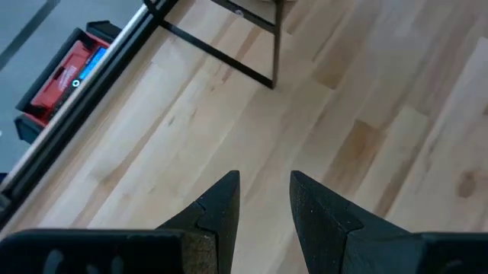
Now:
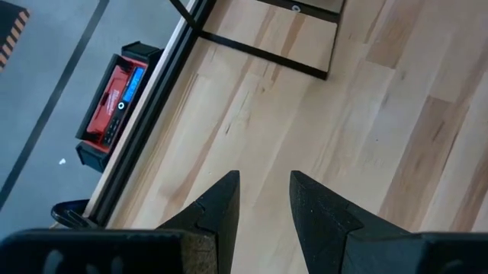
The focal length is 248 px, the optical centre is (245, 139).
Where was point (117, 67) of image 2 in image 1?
[79, 42]
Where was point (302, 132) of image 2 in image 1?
[242, 134]
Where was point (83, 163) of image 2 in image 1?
[21, 137]
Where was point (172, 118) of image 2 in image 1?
[117, 101]
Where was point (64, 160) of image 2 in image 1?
[1, 132]
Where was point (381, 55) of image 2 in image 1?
[324, 75]
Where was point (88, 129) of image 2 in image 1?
[33, 102]
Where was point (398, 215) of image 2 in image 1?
hidden
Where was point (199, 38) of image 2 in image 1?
[159, 27]
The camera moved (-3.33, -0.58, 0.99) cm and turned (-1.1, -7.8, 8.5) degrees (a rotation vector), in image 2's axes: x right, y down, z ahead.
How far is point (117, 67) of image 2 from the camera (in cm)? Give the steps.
Same point in image 1: (79, 42)
Lens distortion: small
With the camera's turn undone = (79, 42) rotated by (1.1, 7.8, -8.5) degrees = (112, 66)
Parallax in x = 112 - 117 = -5 px, too small to triangulate
Depth by eye: about 91.4 cm
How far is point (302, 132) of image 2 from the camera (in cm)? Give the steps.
Same point in image 1: (242, 134)
Lens distortion: small
With the camera's turn undone = (242, 134) rotated by (1.1, 7.8, -8.5) degrees = (275, 127)
Parallax in x = 275 - 302 = -27 px
Pixels from centre = 275 - 245 = 30 px
Depth = (focal length * move right - pixels from centre * move ahead) / parallax = (248 * (-3.33) - 30 * 0.99) / (-27) = (-825.84 - 29.7) / (-27) = -855.54 / (-27) = 31.7 cm
